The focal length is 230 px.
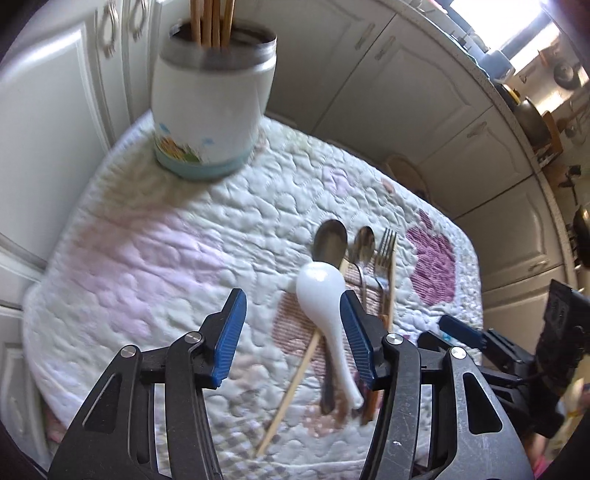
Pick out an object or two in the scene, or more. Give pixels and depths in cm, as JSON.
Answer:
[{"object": "woven basket", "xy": [405, 173], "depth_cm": 84.5}, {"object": "white spoon", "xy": [325, 295], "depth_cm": 18.3}]

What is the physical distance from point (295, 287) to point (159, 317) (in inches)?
4.53

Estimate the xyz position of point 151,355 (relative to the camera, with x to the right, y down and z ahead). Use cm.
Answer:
(-5.4, 4.3, 6.7)

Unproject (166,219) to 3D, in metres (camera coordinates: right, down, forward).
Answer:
(-0.105, -0.018, 0.171)

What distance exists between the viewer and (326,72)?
1.937 feet

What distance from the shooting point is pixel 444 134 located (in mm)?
650

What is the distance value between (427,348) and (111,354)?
253 millimetres

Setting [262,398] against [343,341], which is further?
[343,341]

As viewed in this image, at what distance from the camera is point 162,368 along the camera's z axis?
0.062m

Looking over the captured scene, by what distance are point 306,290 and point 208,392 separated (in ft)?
0.379

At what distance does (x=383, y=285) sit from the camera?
0.229m

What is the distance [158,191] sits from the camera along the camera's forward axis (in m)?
0.176

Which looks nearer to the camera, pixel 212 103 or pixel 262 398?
pixel 212 103

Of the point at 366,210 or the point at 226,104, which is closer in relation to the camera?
the point at 226,104

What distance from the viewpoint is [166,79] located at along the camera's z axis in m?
0.103

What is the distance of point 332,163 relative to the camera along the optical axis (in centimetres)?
25.6

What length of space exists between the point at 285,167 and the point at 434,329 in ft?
0.887

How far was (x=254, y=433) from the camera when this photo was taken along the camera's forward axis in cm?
13.3
